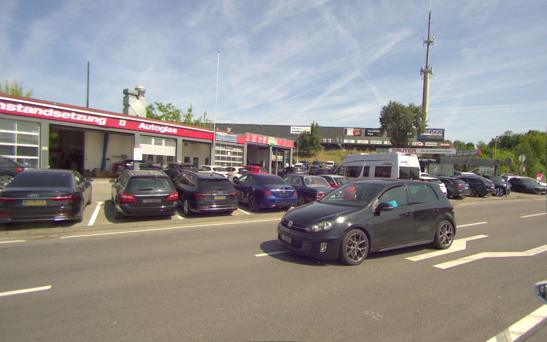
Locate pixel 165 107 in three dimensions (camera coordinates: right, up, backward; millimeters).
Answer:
(-17802, 10157, -45139)

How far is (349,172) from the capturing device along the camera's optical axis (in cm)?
1767

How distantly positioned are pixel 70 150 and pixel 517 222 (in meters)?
37.0

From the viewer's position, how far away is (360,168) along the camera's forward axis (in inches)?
642

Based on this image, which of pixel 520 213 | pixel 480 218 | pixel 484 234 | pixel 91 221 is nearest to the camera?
pixel 484 234

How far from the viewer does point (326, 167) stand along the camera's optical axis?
49.7 m

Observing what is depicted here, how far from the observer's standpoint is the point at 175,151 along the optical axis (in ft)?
80.7

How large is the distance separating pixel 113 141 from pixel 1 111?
10364 millimetres

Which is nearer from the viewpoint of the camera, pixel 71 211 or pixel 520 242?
pixel 520 242

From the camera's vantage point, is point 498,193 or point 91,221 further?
point 498,193

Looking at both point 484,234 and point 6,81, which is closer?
point 484,234

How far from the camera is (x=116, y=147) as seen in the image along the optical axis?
2623cm

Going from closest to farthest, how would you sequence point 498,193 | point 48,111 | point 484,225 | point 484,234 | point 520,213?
1. point 484,234
2. point 484,225
3. point 520,213
4. point 48,111
5. point 498,193

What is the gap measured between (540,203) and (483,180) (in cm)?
464

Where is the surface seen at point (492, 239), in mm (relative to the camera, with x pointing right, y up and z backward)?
(5222, -1538, -6744)

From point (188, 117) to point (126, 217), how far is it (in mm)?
41298

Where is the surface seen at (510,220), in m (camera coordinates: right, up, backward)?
(8.16, -1.58, -9.77)

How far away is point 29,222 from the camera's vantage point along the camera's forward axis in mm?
7792

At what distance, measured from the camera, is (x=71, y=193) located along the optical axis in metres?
7.68

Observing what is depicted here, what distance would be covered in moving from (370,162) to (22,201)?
14.7m

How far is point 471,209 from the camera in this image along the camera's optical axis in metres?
12.4

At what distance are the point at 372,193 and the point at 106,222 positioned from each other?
23.0 ft

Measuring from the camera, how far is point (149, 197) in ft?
28.4
